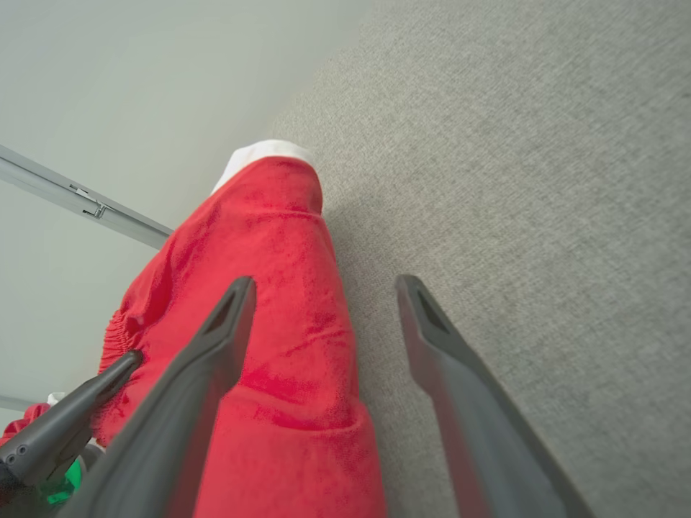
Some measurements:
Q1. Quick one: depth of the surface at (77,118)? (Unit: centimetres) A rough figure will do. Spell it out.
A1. Fifty-five centimetres

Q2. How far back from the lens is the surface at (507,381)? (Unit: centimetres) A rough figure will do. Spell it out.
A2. Twelve centimetres

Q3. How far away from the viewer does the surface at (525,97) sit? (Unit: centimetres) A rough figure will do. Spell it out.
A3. Fifteen centimetres

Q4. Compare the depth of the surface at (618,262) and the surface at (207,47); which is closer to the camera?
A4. The surface at (618,262)

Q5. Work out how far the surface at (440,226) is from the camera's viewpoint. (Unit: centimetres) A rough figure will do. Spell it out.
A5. Fifteen centimetres

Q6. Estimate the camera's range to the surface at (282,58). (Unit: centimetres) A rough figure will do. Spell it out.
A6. Fifty-eight centimetres

